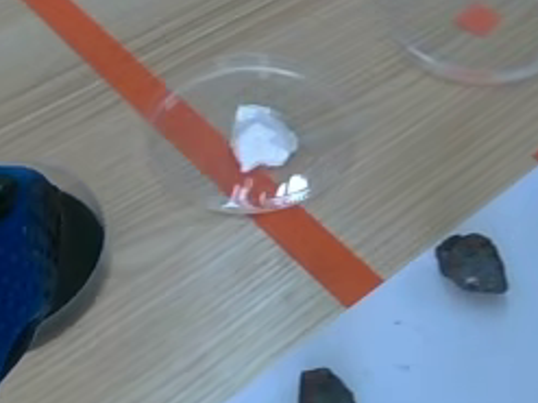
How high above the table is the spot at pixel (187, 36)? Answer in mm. 0 mm
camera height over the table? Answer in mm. 275 mm
